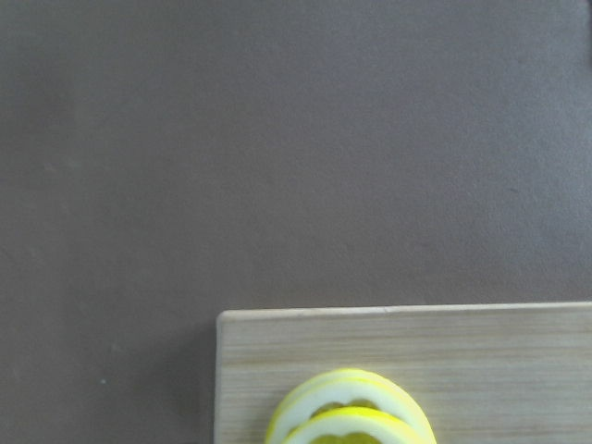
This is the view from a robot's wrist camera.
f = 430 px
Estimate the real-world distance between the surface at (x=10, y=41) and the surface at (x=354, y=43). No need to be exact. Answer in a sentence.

Between the surface at (x=10, y=41) and the surface at (x=354, y=43), the distance is 175 mm.

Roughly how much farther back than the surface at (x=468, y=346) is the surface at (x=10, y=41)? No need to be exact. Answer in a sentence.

The difference in camera distance, the surface at (x=10, y=41) minus the surface at (x=468, y=346), is 59 mm.

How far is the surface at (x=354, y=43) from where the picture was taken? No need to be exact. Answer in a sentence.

The image puts the surface at (x=354, y=43) at a depth of 207 mm.

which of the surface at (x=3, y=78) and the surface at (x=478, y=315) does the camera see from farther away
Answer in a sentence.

For the surface at (x=3, y=78) versus the surface at (x=478, y=315), the deeper object is the surface at (x=3, y=78).

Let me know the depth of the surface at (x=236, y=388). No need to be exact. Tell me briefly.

The surface at (x=236, y=388) sits 159 mm from the camera.

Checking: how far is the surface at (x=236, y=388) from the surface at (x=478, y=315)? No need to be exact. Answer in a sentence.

The distance of the surface at (x=236, y=388) from the surface at (x=478, y=315) is about 94 mm.

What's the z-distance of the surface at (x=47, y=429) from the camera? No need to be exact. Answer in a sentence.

The estimated depth of the surface at (x=47, y=429) from the camera is 175 mm.

